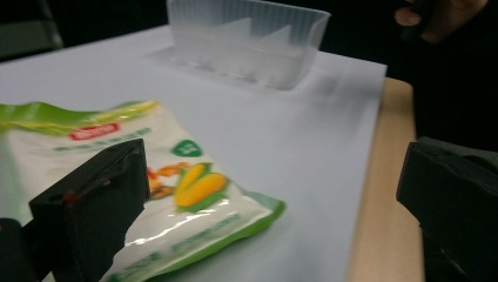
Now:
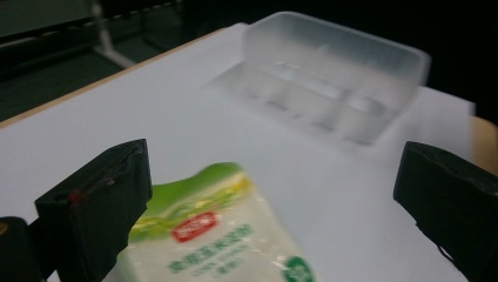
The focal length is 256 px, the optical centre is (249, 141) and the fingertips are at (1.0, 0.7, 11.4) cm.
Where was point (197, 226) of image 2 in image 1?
[98, 131]
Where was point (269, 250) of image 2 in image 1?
[163, 140]
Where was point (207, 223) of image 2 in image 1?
[109, 130]
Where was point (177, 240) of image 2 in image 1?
[73, 138]
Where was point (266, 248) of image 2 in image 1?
[160, 139]
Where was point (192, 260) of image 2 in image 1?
[82, 147]
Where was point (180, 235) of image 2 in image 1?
[77, 136]
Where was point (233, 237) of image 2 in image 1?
[131, 136]
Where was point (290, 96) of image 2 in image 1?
[215, 55]
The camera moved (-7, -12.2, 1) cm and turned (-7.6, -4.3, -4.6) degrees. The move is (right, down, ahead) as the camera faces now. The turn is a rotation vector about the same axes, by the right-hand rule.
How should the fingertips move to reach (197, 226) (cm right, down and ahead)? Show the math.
Same point in image 1: (98, 131)
Lens distortion: small
With the camera's turn undone = (98, 131) rotated by (7.6, 4.3, 4.6) degrees = (123, 87)
Disparity in y = 87 - 226 = -139 px
Pixels from centre = 87 - 141 = -54 px
Depth = (focal length × move down - pixels from centre × move ahead) / disparity = (256 × (-12.2) - (-54) × 1) / (-139) = (-3123.2 - (-54)) / (-139) = -3069.2 / (-139) = 22.1 cm
Right of the camera = (x - centre x) × depth / focal length = (197 - 249) × 22.1 / 256 = -4.5 cm
Down from the camera = (y - centre y) × depth / focal length = (226 - 141) × 22.1 / 256 = 7.3 cm
From the fingertips = (right, down, depth) - fingertips = (-4.5, 7.3, 22.1) - (1.0, 0.7, 11.4) = (-5.5, 6.6, 10.7) cm
Would the fingertips close on that exact spot? no
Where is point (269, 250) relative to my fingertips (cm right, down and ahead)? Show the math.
Same point in image 1: (163, 140)
Lens distortion: small
With the camera's turn undone = (163, 140) rotated by (7.6, 4.3, 4.6) degrees = (185, 100)
Disparity in y = 100 - 250 = -150 px
Pixels from centre = 100 - 141 = -41 px
Depth = (focal length × move down - pixels from centre × move ahead) / disparity = (256 × (-12.2) - (-41) × 1) / (-150) = (-3123.2 - (-41)) / (-150) = -3082.2 / (-150) = 20.5 cm
Right of the camera = (x - centre x) × depth / focal length = (269 - 249) × 20.5 / 256 = 1.6 cm
Down from the camera = (y - centre y) × depth / focal length = (250 - 141) × 20.5 / 256 = 8.7 cm
From the fingertips = (right, down, depth) - fingertips = (1.6, 8.7, 20.5) - (1.0, 0.7, 11.4) = (0.6, 8.0, 9.1) cm
Would the fingertips close on that exact spot? no
